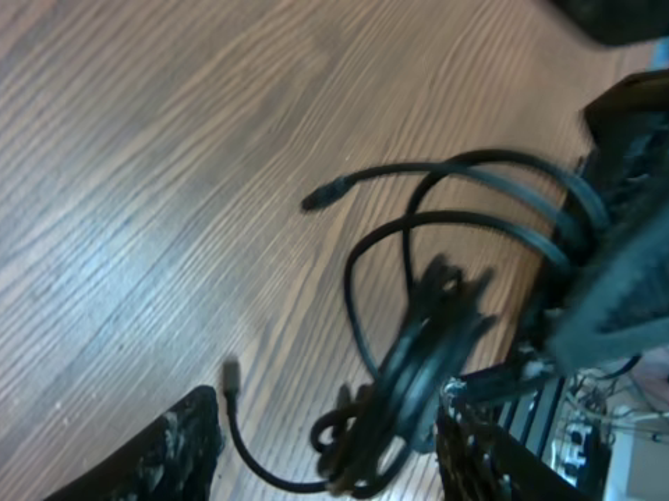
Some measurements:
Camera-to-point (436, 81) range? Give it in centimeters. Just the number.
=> 47.7
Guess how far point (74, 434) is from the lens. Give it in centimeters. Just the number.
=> 27.4
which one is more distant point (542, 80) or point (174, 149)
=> point (542, 80)
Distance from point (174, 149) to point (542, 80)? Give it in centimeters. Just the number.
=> 44.8
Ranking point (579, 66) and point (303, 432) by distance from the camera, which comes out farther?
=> point (579, 66)
